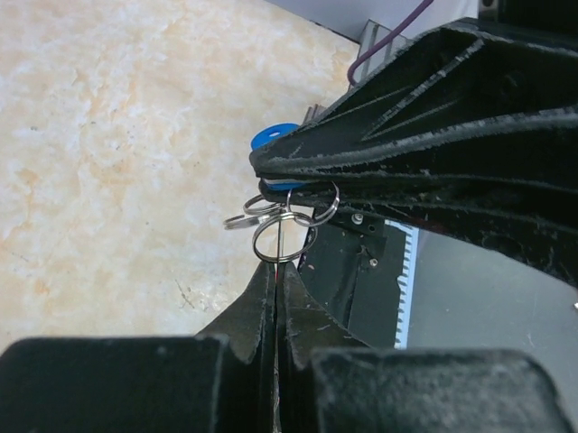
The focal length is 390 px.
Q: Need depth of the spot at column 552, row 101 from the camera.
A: 4.0 inches
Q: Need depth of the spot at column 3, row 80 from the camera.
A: 15.7 inches
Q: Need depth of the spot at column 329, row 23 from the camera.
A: 25.1 inches
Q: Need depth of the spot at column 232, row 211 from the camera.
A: 16.4 inches
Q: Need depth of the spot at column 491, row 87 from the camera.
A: 4.6 inches
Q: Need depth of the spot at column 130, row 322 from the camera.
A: 13.1 inches
